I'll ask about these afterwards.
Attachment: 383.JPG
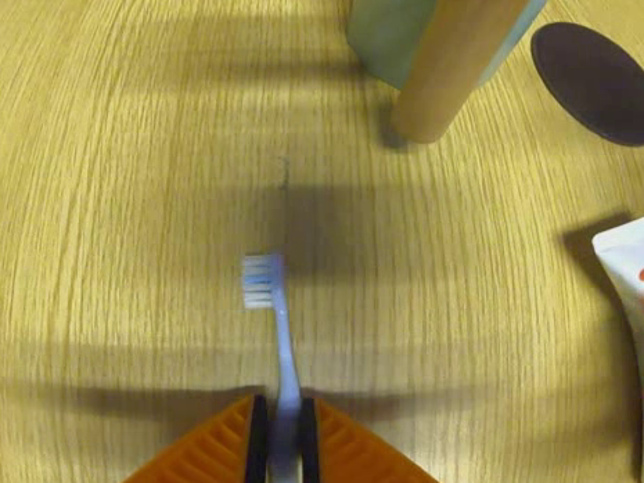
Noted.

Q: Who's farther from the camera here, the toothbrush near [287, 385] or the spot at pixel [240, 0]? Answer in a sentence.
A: It's the spot at pixel [240, 0].
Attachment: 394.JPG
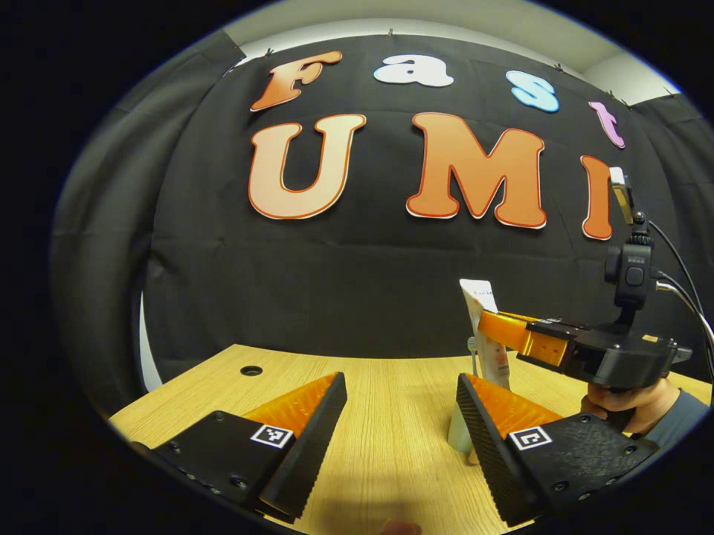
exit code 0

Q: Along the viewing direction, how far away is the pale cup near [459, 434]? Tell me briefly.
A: Depth: 22.4cm.
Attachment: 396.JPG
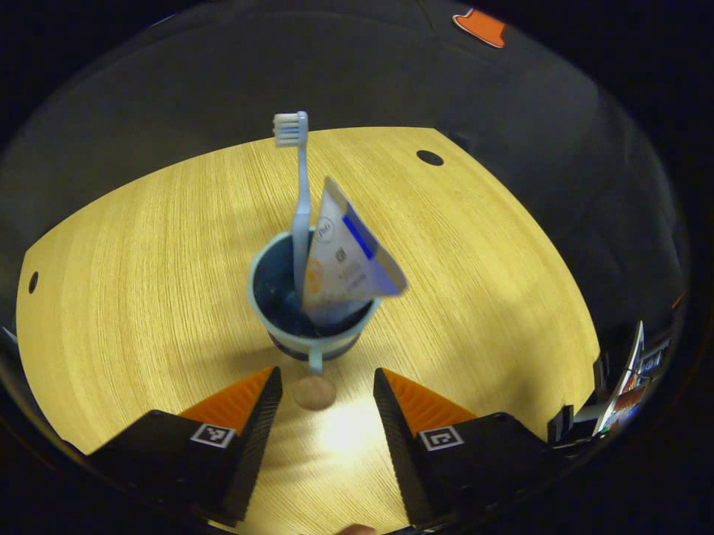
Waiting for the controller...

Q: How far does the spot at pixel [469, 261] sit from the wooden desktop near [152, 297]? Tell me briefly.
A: Best guess: 50.0cm.
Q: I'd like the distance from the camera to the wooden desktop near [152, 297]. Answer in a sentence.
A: The wooden desktop near [152, 297] sits about 24.5cm away.
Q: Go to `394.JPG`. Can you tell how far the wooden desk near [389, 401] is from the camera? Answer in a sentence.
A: It's about 38.5cm away.
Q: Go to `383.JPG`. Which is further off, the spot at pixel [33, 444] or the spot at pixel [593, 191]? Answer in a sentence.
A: The spot at pixel [593, 191] is further.
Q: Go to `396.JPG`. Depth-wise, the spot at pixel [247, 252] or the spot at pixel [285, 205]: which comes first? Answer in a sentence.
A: The nearer one is the spot at pixel [247, 252].
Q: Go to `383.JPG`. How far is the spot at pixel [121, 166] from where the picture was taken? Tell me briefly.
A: About 17.7cm from the camera.
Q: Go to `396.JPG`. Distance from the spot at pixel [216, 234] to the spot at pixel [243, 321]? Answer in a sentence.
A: I'd say 15.6cm.
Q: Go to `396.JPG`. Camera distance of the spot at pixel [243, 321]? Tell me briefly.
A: Estimated at 25.9cm.
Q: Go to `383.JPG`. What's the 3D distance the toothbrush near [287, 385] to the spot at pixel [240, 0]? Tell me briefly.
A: Straight line: 22.4cm.
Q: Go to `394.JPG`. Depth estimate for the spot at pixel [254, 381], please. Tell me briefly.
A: About 43.3cm from the camera.
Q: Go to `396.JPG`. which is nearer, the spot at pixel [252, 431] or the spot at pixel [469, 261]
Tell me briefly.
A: the spot at pixel [252, 431]
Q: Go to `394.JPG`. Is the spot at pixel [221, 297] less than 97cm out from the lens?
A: Yep
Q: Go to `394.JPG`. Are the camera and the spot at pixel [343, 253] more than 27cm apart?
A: Yep
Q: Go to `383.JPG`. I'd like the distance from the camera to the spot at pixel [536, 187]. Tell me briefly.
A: 19.3cm.
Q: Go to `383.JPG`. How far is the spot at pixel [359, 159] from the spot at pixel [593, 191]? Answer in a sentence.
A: My estimate is 12.6cm.
